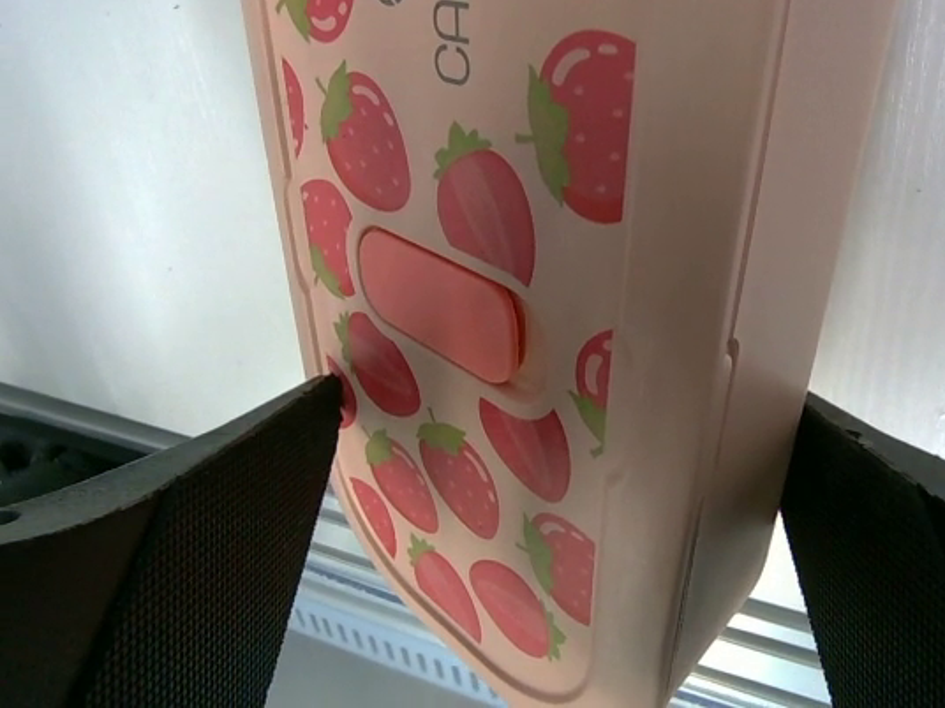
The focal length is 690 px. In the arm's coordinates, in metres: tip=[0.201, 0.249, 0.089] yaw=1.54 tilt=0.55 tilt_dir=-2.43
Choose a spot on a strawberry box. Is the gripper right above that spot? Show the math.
Strawberry box: at (566, 92)
Spot straight below the gripper: (546, 384)
Offset right in the picture ≈ 0.016 m
Offset up in the picture ≈ 0.069 m
Picture right, in the arm's axes = (cos(yaw), sin(yaw)) = (cos(1.54), sin(1.54)) = (0.031, 1.000)
Picture up, in the arm's axes = (-sin(yaw), cos(yaw)) = (-1.000, 0.031)
Move = offset right × picture right + offset up × picture up = 0.016 × (0.031, 1.000) + 0.069 × (-1.000, 0.031) = (-0.069, 0.018) m
Goal = tip + move = (0.201, 0.249) + (-0.069, 0.018) = (0.132, 0.267) m
Distance to move = √((-0.069)² + 0.018²) = 0.071 m
Lined up (within 0.02 m)? 0.071 ≥ 0.02, so no
